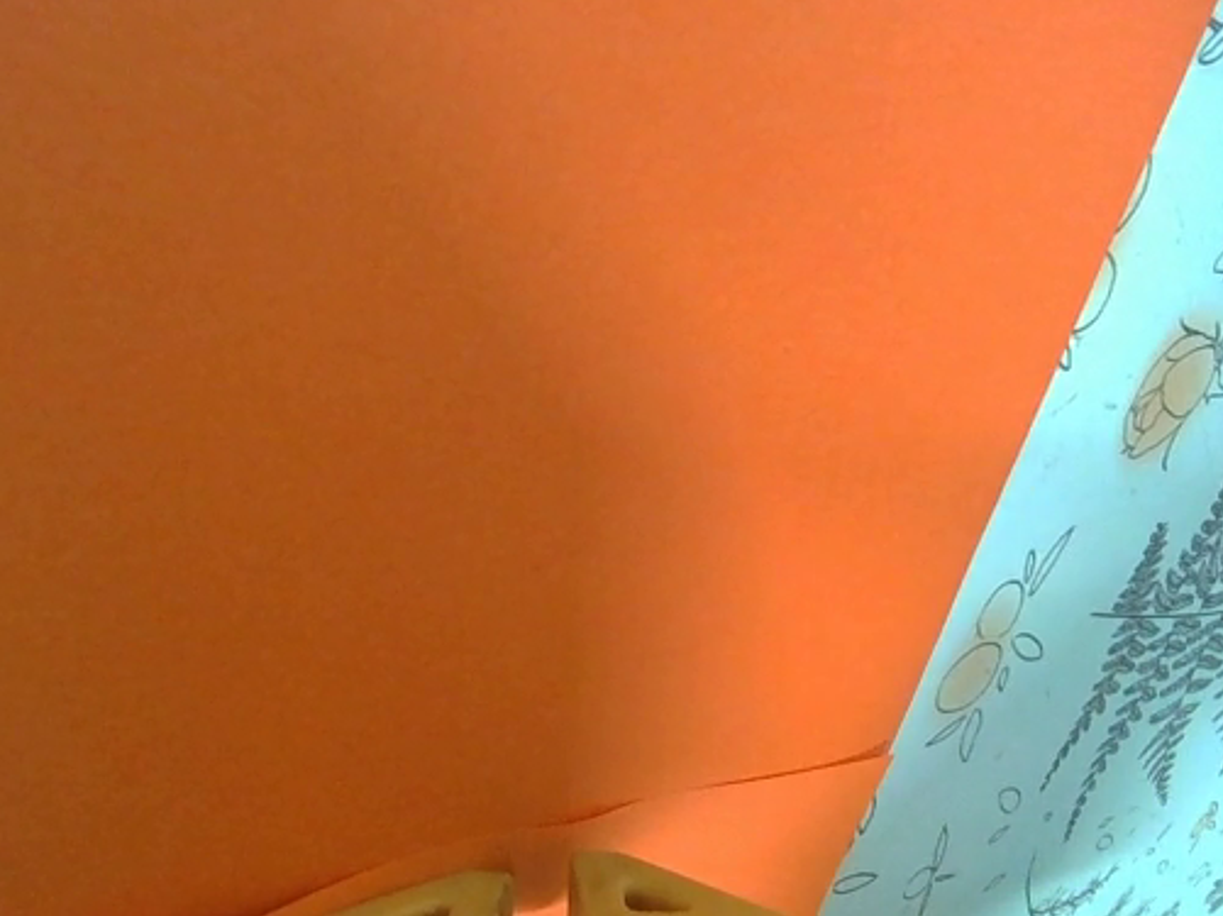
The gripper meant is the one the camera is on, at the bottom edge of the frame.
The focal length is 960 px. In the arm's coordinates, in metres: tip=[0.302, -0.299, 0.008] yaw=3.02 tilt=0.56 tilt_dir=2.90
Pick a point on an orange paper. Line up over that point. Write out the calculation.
Orange paper: pixel (491, 374)
Going straight down, the gripper lands at: (529, 900)
Error right in the picture ≈ -0.003 m
Error up in the picture ≈ 0.054 m
Picture right, in the arm's axes = (cos(yaw), sin(yaw)) = (cos(3.02), sin(3.02)) = (-0.993, 0.121)
Picture up, in the arm's axes = (-sin(yaw), cos(yaw)) = (-0.121, -0.993)
Move = error right × picture right + error up × picture up = -0.003 × (-0.993, 0.121) + 0.054 × (-0.121, -0.993) = (-0.004, -0.054) m
New position = tip + move = (0.302, -0.299) + (-0.004, -0.054) = (0.298, -0.353) m
Distance to move = √((-0.004)² + (-0.054)²) = 0.054 m
Lined up before the move (within 0.02 m)? 0.054 ≥ 0.02, so no
